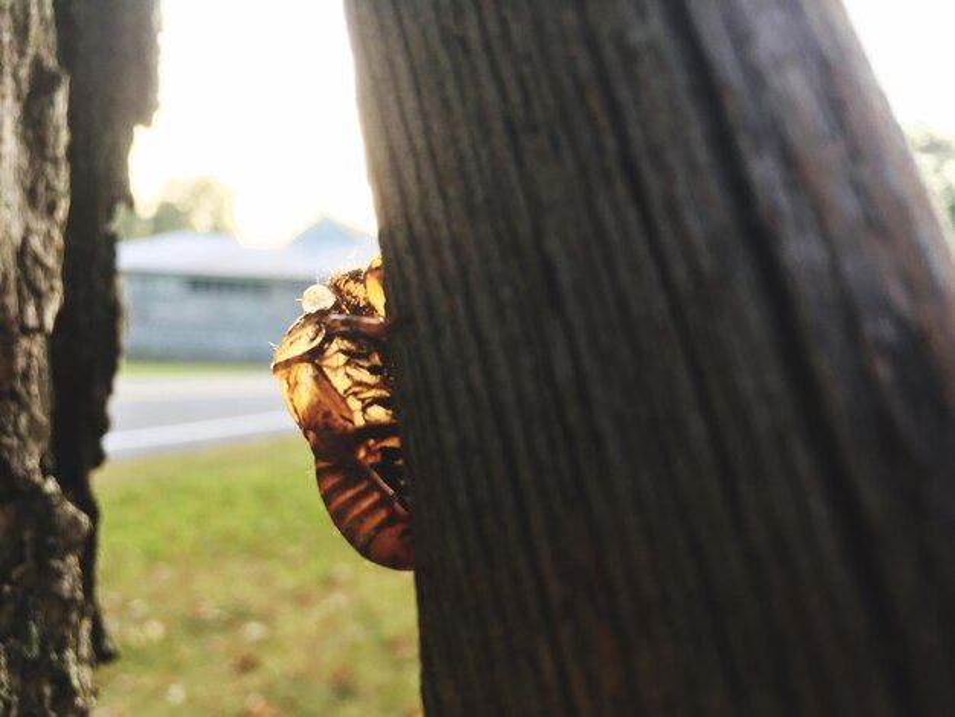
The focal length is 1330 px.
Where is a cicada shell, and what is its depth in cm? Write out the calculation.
Location: (351, 411)
Endpoints: (330, 279), (379, 563)
Size in pixels = √((379 − 330)² + (563 − 279)²) = 288 px
True size ≈ 2.7 cm
Depth = focal length × true size ÷ size in pixels = 1330 × 2.7 ÷ 288 = 12.5 cm
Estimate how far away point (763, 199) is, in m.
0.120
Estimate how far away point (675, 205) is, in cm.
12.0
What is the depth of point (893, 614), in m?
0.120
